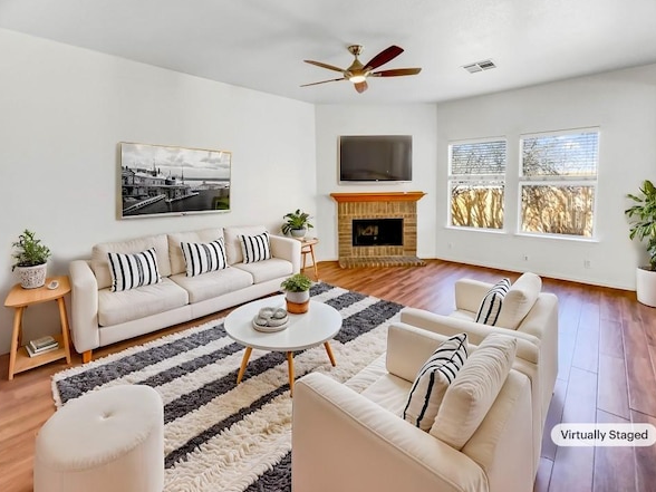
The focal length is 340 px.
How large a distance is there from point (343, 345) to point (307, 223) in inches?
113

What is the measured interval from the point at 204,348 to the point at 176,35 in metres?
2.79

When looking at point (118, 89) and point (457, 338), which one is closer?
point (457, 338)

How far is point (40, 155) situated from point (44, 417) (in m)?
2.24

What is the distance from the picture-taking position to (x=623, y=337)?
3.14m

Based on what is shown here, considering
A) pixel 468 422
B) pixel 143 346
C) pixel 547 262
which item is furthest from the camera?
pixel 547 262

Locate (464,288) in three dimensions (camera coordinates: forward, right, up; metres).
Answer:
(2.70, 1.08, -0.33)

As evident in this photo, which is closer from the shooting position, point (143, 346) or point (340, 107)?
point (143, 346)

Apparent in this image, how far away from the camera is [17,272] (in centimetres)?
281

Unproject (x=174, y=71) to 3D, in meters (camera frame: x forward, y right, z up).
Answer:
(3.90, -1.79, 2.03)

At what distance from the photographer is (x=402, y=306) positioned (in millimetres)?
3904

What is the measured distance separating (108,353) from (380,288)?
3106mm

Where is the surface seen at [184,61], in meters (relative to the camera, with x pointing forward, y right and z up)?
(3.63, -1.56, 2.00)

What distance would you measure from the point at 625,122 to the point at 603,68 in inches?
28.2

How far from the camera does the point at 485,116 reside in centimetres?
542

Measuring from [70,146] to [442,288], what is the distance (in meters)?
4.51

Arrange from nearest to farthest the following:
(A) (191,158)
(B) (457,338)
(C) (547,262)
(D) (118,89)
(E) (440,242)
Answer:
1. (B) (457,338)
2. (D) (118,89)
3. (A) (191,158)
4. (C) (547,262)
5. (E) (440,242)

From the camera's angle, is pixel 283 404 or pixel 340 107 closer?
pixel 283 404

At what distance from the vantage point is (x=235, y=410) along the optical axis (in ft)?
7.03

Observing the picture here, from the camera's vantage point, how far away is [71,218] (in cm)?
326

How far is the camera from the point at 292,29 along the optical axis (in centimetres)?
294

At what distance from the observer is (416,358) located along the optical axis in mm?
1751

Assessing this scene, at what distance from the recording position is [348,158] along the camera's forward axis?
594cm
